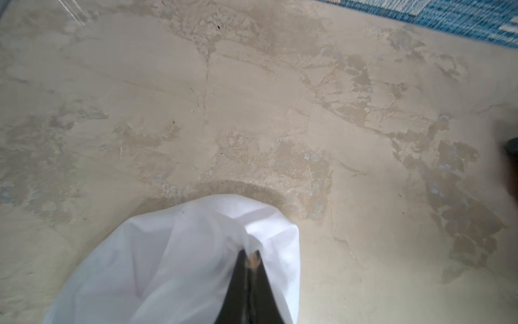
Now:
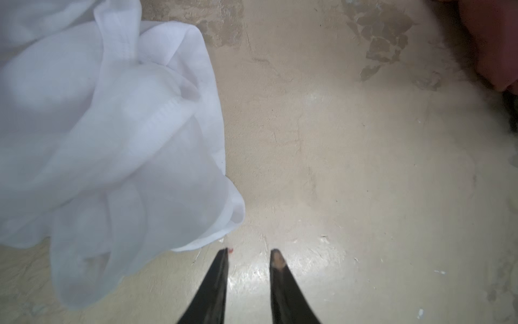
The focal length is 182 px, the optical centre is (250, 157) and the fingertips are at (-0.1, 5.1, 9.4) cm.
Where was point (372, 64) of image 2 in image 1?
[455, 266]
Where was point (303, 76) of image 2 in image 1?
[380, 266]
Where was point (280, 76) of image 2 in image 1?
[356, 261]
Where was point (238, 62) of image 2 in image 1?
[318, 238]
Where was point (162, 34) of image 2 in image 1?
[263, 226]
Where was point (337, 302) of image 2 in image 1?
out of view
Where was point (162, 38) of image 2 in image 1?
[262, 227]
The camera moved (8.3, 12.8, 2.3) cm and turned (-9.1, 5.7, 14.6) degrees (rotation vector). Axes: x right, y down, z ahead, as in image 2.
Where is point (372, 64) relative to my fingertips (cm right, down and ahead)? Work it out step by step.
In image 1: (455, 266)
Lens distortion: small, but non-square pixels can throw off triangulation
Estimated depth ≈ 22.3 cm
Right of the camera ≈ 15.1 cm
Down from the camera ≈ -10.6 cm
From the fingertips = (right, down, depth) − fingertips = (15.1, -10.6, 22.3) − (-0.1, 5.1, 9.4) = (15.2, -15.7, 12.9) cm
Between the fingers? no
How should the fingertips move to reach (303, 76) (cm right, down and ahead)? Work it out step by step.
In image 1: (380, 266)
Lens distortion: small, but non-square pixels can throw off triangulation
Estimated depth ≈ 20.6 cm
Right of the camera ≈ 6.1 cm
Down from the camera ≈ -8.5 cm
From the fingertips = (right, down, depth) − fingertips = (6.1, -8.5, 20.6) − (-0.1, 5.1, 9.4) = (6.2, -13.6, 11.2) cm
Between the fingers? no
